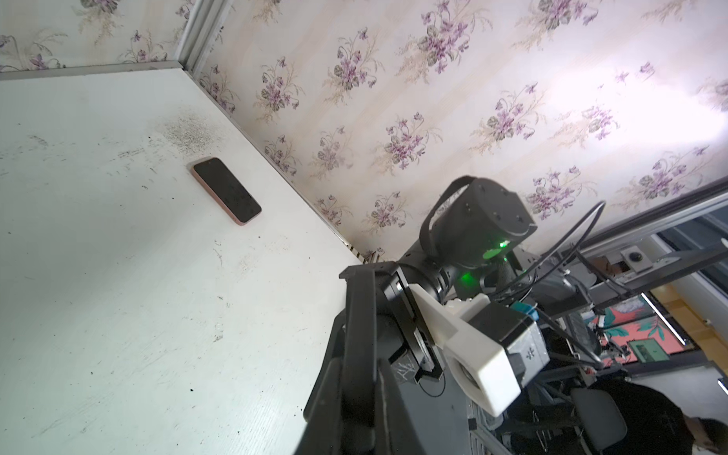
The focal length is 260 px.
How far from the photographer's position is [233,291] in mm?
482

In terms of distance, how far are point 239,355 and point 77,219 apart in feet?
0.973

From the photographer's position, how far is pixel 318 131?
737 millimetres

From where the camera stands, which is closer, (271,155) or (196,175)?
(196,175)

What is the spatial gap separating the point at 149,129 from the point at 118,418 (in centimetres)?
45.6

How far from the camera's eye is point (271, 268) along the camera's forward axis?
0.565 meters

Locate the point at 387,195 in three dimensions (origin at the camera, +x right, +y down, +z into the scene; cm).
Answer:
(7.0, -9.1, 79.1)

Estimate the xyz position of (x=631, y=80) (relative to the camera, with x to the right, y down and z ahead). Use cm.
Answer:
(54.6, -28.1, 54.4)

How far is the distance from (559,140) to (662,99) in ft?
0.589

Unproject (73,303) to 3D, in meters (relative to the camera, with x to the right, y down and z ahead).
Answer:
(-0.364, 0.088, 0.327)

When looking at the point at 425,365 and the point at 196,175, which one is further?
the point at 196,175

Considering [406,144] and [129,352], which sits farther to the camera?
[406,144]

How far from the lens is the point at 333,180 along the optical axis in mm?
802

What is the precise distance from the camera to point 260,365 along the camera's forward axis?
1.498ft

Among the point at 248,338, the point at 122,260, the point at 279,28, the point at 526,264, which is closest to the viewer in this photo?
the point at 526,264

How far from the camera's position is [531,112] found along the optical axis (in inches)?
23.99

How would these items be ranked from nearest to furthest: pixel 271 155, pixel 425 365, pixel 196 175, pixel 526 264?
pixel 425 365
pixel 526 264
pixel 196 175
pixel 271 155

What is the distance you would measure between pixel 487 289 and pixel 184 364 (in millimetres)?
420

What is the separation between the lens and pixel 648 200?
0.640m

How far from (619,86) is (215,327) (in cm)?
89.1

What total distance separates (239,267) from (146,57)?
515 mm

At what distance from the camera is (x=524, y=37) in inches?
21.54

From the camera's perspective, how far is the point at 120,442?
30.4 centimetres
